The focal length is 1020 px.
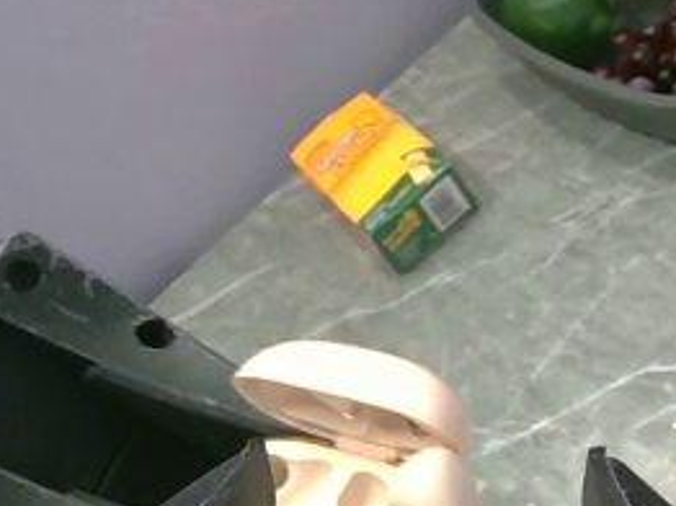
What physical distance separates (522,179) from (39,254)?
473 millimetres

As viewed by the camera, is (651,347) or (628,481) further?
(651,347)

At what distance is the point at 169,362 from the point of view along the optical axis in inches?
9.37

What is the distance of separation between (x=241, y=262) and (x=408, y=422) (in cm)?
58.3

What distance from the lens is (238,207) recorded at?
836 millimetres

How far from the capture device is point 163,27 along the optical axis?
73.7 centimetres

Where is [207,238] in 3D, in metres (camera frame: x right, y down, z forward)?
(-0.102, -0.010, 0.836)

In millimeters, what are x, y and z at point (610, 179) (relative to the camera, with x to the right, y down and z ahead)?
(174, -47, 639)

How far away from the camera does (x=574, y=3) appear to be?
667 mm

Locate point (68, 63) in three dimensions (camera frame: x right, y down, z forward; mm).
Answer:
(-178, -125, 719)

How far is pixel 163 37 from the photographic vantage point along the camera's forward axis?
2.431 ft

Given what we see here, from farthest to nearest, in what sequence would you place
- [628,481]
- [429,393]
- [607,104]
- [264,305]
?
[264,305], [607,104], [429,393], [628,481]

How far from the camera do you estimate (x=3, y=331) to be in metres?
0.249

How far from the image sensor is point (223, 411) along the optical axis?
0.749 feet

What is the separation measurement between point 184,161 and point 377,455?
0.616 meters

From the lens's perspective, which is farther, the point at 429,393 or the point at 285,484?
the point at 285,484

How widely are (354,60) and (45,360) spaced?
1.974 feet

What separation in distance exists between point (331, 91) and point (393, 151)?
0.157m

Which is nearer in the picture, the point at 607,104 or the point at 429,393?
the point at 429,393

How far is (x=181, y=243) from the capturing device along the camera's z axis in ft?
2.713

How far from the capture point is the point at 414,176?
2.158 feet

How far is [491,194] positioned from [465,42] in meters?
0.161

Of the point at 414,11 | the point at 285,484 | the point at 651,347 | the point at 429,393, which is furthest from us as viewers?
the point at 414,11
